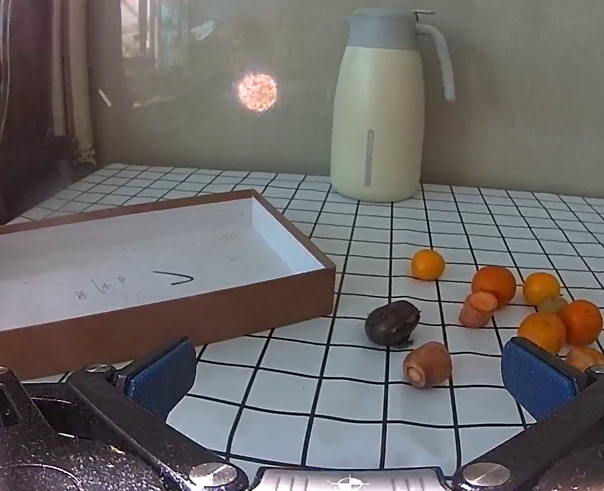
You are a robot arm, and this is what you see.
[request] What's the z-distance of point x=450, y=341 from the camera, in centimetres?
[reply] 36.1
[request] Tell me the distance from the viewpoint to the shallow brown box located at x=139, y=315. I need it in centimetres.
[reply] 32.3
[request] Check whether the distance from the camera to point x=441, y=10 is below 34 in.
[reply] yep
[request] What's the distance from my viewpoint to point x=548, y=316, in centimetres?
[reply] 32.7
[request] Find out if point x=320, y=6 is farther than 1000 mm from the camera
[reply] nope
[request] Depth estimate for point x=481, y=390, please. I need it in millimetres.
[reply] 304
